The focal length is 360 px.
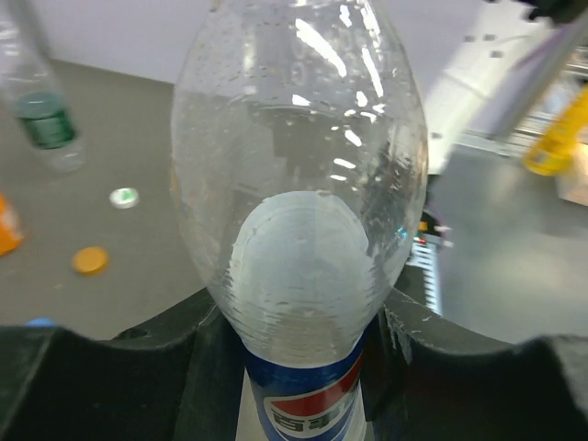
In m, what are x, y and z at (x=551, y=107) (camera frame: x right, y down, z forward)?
(0.619, -0.279, 0.868)

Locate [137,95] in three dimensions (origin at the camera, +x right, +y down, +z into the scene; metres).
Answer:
(-0.323, -0.252, 0.713)

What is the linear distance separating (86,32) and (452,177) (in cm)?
79.7

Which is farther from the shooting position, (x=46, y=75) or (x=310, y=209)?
(x=46, y=75)

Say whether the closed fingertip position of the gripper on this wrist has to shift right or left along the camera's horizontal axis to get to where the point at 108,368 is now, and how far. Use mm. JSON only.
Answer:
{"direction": "left", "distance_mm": 25}

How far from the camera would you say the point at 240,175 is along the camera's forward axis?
8.1 cm

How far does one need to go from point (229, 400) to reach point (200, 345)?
37mm

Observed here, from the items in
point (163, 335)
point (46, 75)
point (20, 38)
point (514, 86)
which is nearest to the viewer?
point (163, 335)

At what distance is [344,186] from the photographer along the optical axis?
0.261ft

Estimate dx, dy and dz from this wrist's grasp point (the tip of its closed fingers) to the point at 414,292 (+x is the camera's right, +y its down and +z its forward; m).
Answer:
(0.166, 0.084, 0.367)

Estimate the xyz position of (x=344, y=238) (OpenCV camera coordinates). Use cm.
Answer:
(1.0, 0.4, 8.0)

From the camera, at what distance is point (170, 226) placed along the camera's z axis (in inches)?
21.04

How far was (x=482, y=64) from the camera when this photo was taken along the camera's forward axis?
0.382 m

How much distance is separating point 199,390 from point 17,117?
1.862 feet

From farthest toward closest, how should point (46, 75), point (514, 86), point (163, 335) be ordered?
point (514, 86), point (46, 75), point (163, 335)

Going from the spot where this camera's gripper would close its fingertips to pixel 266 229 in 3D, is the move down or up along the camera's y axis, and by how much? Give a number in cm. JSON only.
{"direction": "up", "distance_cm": 1.7}

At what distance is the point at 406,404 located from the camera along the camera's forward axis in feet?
0.226

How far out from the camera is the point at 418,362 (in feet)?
0.201

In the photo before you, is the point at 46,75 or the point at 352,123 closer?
the point at 352,123

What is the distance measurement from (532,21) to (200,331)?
426 mm

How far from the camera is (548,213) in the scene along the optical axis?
66.3 centimetres

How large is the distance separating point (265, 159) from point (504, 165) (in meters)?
0.789

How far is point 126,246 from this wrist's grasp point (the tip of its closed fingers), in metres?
0.431

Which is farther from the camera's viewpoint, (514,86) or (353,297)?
(514,86)

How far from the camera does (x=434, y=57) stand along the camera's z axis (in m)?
0.670

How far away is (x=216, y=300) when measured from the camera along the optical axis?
0.317 feet

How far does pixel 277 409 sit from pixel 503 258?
59.0cm
